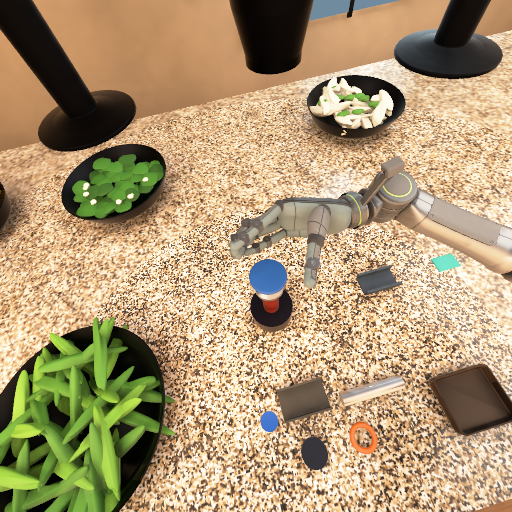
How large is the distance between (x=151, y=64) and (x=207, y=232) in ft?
5.291

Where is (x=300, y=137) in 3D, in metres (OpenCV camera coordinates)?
(0.169, -0.450, 0.951)

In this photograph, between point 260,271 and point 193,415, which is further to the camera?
point 193,415

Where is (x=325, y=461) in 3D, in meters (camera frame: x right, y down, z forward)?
(0.131, 0.386, 0.471)

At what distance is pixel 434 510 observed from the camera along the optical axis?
1.423 feet

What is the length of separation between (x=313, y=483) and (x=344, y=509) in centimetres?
6.1

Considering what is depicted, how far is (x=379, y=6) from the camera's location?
1729 millimetres

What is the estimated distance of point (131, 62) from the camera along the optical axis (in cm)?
164.5

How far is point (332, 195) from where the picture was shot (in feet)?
2.618

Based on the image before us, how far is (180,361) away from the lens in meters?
0.592

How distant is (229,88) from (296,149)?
4.569 feet

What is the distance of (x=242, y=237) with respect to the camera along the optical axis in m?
0.390

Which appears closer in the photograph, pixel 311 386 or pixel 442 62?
pixel 311 386

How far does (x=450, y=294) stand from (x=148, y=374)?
73.9 cm

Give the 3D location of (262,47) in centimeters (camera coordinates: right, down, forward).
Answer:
(2.8, -91.2, 109.6)

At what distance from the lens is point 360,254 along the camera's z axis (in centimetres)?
68.7

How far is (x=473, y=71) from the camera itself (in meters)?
1.031

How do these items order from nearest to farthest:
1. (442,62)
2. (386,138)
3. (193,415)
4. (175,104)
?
(193,415) → (386,138) → (442,62) → (175,104)

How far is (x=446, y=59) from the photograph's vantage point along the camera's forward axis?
1.066m

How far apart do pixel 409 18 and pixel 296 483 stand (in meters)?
2.767

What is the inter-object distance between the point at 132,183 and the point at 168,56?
1402 millimetres

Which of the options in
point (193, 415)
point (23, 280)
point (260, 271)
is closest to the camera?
point (260, 271)
